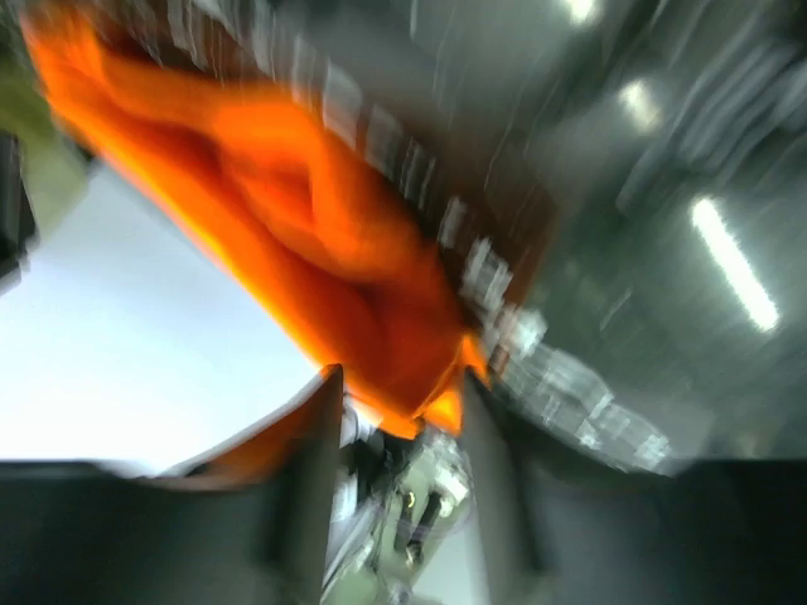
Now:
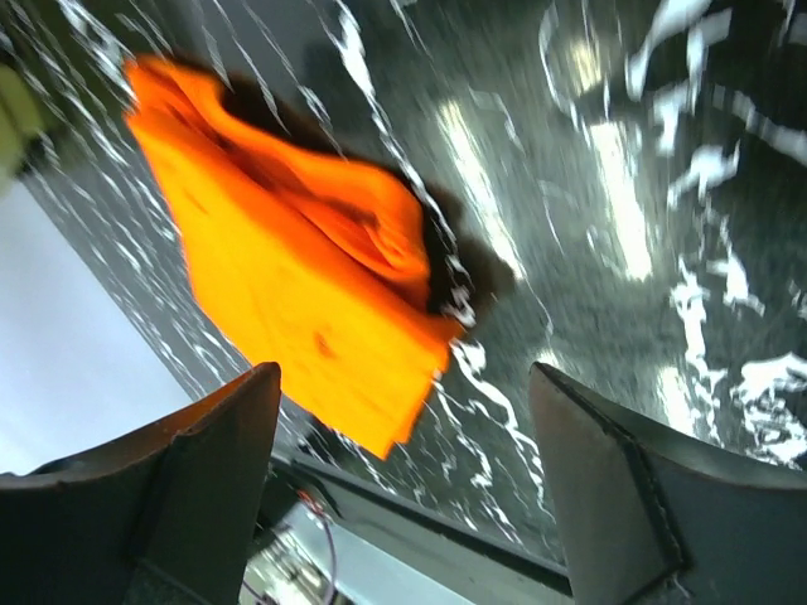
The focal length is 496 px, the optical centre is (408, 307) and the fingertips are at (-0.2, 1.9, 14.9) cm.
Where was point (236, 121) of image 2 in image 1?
[123, 72]
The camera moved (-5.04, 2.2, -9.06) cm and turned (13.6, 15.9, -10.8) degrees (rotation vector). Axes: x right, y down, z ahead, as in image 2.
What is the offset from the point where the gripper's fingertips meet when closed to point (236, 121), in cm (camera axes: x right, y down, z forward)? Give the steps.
In image 1: (123, 72)
Lens distortion: small
With the camera's turn undone = (123, 72) rotated by (-13.6, -15.9, 10.8) degrees = (-6, 105)
Disparity in x = -6 − 236 = -242 px
Pixels from centre = -6 − 408 = -414 px
Depth = (focal length × move right − pixels from centre × move ahead) ÷ disparity = (496 × (-5.04) − (-414) × (-9.06)) ÷ (-242) = (-2499.84 − 3750.84) ÷ (-242) = -6250.68 ÷ (-242) = 25.8 cm
Right of the camera = (x − centre x) × depth ÷ focal length = (236 − 408) × 25.8 ÷ 496 = -8.9 cm
Down from the camera = (y − centre y) × depth ÷ focal length = (121 − 307) × 25.8 ÷ 496 = -9.7 cm
Offset = (right, down, depth) − fingertips = (-8.9, -9.7, 25.8) − (-0.2, 1.9, 14.9) = (-8.7, -11.6, 10.9) cm
Between the fingers? no
